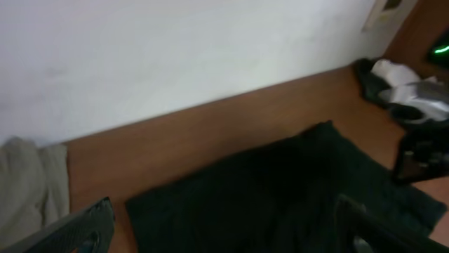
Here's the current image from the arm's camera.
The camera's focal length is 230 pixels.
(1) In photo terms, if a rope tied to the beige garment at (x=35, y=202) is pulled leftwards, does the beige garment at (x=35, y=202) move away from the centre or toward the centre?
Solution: Away from the centre
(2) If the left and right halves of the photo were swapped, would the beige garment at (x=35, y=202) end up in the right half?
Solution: Yes
